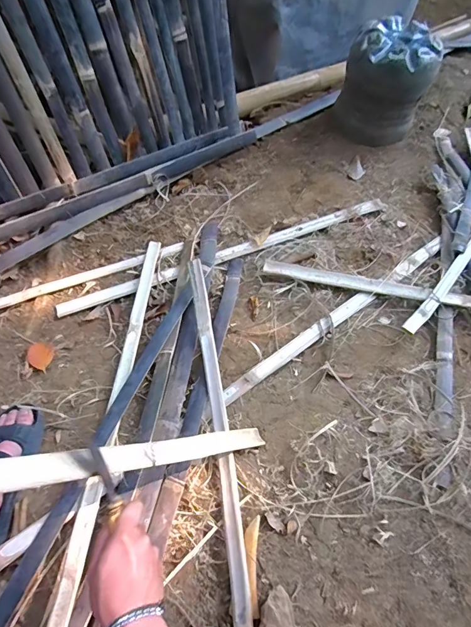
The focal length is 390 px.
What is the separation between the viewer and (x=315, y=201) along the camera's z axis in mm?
1118

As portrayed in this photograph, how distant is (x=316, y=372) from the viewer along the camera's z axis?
0.807m

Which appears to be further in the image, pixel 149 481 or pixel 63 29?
pixel 63 29

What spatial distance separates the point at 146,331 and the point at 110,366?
112mm

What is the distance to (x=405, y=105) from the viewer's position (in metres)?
1.144

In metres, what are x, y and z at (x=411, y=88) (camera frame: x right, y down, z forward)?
(0.477, -0.606, 1.111)

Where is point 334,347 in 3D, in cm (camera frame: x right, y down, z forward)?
(21.5, 7.6, 84.8)

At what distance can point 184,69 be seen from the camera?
3.519 feet

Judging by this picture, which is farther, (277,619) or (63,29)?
(63,29)

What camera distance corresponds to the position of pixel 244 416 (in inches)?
29.67

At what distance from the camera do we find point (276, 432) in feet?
2.411

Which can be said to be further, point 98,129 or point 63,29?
point 98,129

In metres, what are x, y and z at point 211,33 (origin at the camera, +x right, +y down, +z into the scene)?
(-0.062, -0.703, 1.035)

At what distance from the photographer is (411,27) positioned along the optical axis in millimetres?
1135

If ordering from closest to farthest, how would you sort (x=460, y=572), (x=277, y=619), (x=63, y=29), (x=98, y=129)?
(x=277, y=619) → (x=460, y=572) → (x=63, y=29) → (x=98, y=129)

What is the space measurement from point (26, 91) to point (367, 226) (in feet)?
2.951

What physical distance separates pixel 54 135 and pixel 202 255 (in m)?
0.485

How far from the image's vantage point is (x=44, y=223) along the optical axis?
40.03 inches

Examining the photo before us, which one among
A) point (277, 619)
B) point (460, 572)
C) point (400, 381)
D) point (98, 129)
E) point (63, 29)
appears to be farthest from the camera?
point (98, 129)

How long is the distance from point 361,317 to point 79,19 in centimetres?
93.0

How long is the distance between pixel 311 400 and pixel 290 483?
17.0cm

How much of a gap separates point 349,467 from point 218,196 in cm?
76.8

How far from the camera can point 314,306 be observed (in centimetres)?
91.2
